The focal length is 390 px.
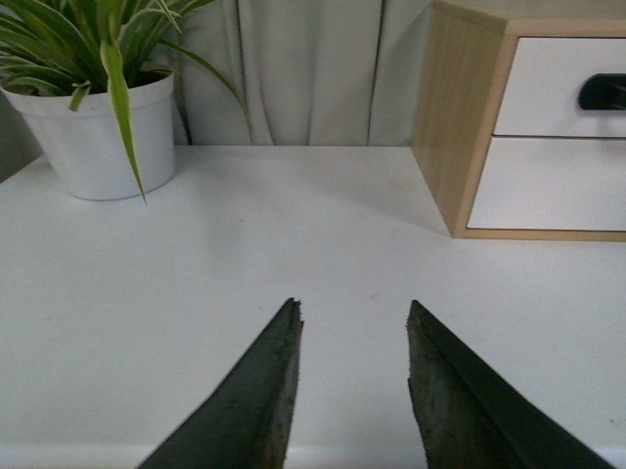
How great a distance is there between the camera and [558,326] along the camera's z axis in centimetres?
32.3

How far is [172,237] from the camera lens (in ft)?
1.399

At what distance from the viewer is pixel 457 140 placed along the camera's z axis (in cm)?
40.8

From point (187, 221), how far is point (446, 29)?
37.2 centimetres

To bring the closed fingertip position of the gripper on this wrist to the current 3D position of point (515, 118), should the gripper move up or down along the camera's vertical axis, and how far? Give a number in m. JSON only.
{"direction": "up", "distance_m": 0.128}

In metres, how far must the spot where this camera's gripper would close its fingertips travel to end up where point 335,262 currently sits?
0.293

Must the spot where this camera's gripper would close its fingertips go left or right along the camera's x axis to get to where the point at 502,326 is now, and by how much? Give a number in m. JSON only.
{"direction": "right", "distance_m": 0.149}

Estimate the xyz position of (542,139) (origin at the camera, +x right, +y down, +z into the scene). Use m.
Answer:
(0.208, -0.091, 0.350)

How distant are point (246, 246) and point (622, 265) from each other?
38.0cm

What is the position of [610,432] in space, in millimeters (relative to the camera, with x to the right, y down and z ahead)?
(190, 123, 247)

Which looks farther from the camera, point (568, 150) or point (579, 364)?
point (568, 150)

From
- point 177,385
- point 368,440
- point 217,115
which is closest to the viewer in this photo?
point 368,440

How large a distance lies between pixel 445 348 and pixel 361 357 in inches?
8.96

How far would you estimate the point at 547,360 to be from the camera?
0.294 m

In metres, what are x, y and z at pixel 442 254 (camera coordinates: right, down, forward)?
(0.133, 0.015, 0.401)

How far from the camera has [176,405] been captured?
0.858ft

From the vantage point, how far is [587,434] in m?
0.246

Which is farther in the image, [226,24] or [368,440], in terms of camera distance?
[226,24]

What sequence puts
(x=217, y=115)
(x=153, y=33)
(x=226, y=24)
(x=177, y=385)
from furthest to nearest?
1. (x=217, y=115)
2. (x=226, y=24)
3. (x=153, y=33)
4. (x=177, y=385)

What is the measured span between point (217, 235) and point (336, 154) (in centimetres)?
27.2

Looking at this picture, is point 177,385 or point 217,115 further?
point 217,115

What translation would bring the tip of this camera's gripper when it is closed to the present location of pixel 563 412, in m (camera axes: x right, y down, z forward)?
(0.159, 0.094, 0.156)

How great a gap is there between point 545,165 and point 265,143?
41.5cm

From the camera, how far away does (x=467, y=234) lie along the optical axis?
415mm

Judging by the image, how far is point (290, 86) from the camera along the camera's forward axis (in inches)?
22.90

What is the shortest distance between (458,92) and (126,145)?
1.067ft

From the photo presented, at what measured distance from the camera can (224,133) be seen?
0.629 meters
